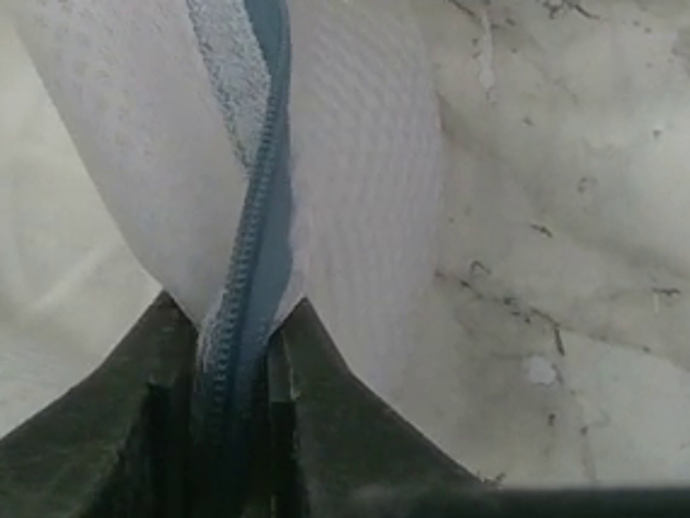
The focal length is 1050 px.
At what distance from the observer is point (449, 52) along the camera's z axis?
8.44 inches

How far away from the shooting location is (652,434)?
7.93 inches

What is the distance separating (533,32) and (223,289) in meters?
0.11

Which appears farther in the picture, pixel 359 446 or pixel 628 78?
pixel 628 78

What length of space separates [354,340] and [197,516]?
0.142ft

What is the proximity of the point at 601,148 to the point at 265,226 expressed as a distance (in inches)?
3.78

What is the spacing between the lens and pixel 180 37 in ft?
0.43

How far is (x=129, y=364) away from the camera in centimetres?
10.9

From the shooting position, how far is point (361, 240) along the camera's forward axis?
155mm

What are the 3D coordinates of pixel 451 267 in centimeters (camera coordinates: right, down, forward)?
(2.1, 0.1, 21.5)

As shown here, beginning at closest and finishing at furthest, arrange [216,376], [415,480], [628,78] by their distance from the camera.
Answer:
[415,480]
[216,376]
[628,78]

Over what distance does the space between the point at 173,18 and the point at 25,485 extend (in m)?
0.07

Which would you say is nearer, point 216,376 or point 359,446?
point 359,446

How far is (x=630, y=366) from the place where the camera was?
0.665 ft

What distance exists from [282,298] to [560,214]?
9.0 centimetres

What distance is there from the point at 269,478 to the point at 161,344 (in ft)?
0.07

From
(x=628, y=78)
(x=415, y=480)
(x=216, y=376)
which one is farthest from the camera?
(x=628, y=78)

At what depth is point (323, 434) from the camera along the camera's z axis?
92 millimetres

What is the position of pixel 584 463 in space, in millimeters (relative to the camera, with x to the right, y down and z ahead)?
(45, 39, 206)

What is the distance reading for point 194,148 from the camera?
0.13 m

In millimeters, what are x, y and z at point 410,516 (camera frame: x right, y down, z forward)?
(2, 8, 35)

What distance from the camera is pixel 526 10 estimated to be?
0.21 m

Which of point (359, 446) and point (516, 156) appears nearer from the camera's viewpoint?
point (359, 446)
